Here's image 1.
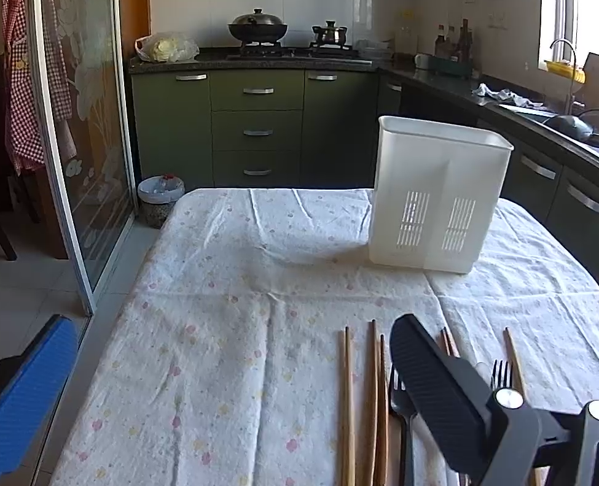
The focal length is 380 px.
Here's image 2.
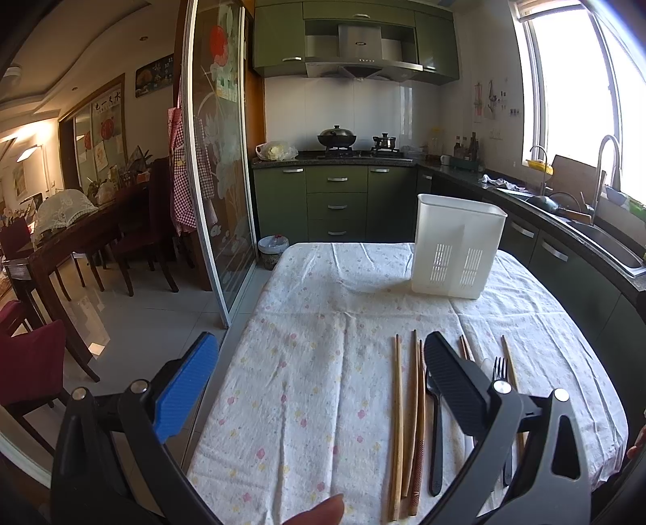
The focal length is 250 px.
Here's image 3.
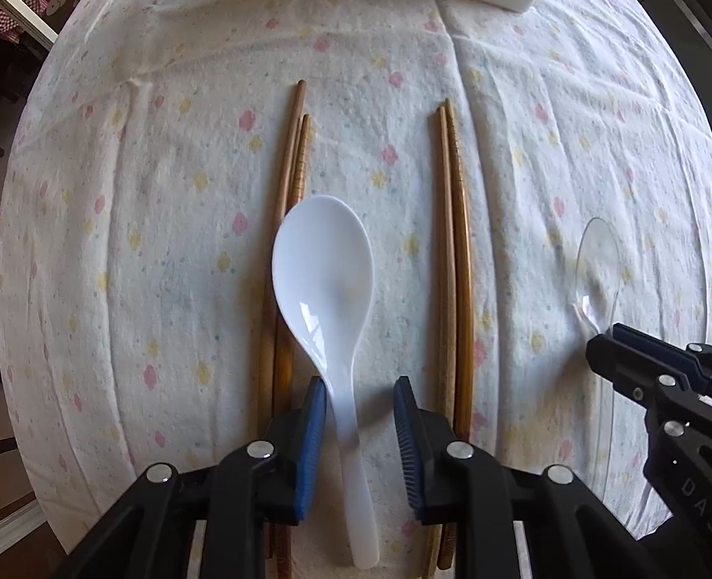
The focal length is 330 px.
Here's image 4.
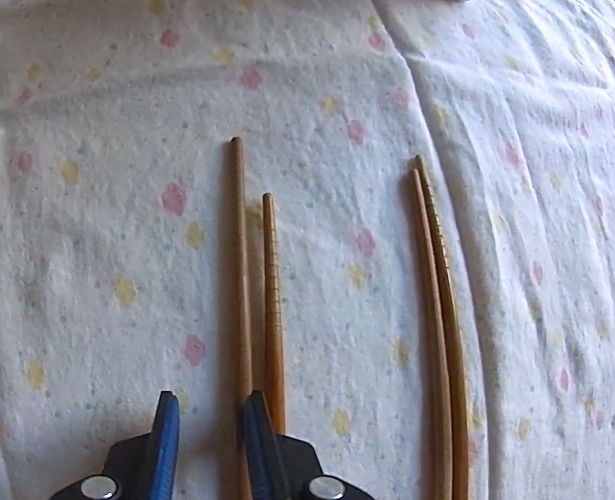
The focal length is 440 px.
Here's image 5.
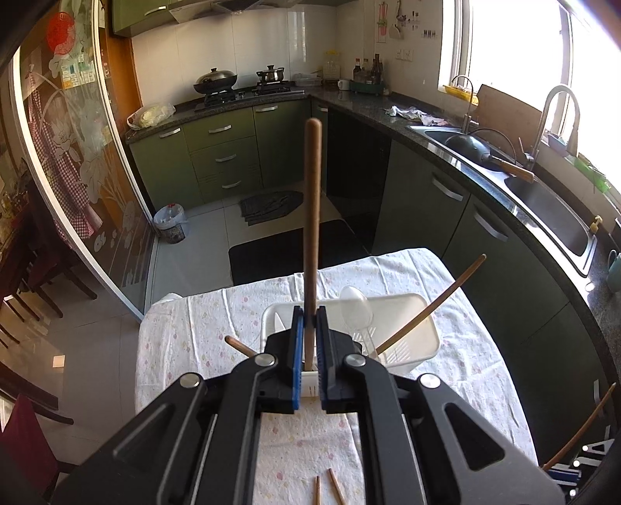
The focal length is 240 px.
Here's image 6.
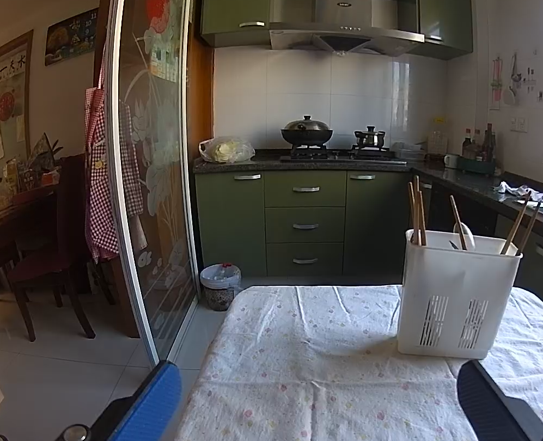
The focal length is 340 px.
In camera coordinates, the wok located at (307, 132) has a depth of 78.7 inches.
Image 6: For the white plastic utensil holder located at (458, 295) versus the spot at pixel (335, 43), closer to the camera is the white plastic utensil holder located at (458, 295).
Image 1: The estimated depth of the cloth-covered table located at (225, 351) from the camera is 12.3 inches.
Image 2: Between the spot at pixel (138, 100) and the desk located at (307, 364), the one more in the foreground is the desk located at (307, 364).
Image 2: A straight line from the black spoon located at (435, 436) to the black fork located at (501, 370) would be 5.4 inches long.
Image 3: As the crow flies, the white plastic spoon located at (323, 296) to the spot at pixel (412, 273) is 1.4 inches.
